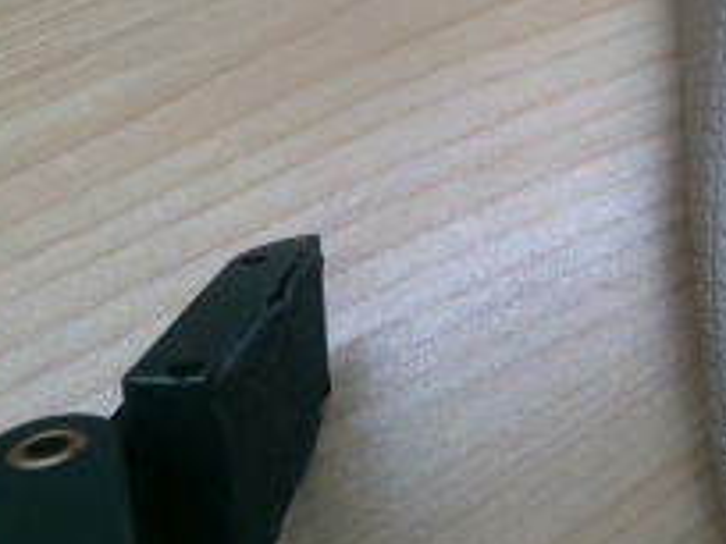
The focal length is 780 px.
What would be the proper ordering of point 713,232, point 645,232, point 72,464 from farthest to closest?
point 645,232 → point 713,232 → point 72,464

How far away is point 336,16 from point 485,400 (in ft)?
0.259

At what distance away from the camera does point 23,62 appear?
0.147 meters

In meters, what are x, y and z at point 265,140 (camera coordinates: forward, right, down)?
(0.132, -0.016, -0.022)

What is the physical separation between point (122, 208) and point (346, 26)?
0.168 ft

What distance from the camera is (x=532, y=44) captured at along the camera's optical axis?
0.446 feet

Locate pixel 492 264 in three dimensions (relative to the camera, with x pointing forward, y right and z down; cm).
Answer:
(11.6, 2.0, -0.1)

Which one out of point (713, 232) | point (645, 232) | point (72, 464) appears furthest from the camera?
point (645, 232)

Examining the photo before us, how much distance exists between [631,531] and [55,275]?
0.091 m

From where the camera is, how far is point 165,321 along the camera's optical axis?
118mm

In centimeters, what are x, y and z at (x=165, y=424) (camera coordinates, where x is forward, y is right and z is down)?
(6.8, -1.6, 1.3)

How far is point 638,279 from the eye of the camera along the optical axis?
0.111m

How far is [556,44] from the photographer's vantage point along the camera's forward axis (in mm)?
135

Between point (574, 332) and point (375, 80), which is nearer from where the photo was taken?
point (574, 332)

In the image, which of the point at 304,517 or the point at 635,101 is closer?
the point at 304,517

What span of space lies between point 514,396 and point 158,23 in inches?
3.79

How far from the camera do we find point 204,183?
0.129 m

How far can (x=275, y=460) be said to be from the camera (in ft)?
0.261

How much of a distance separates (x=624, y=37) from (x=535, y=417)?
7.4cm

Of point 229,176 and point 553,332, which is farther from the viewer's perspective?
point 229,176

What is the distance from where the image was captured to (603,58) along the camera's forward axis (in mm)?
132

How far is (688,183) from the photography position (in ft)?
0.381

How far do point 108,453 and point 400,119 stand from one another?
0.264 feet
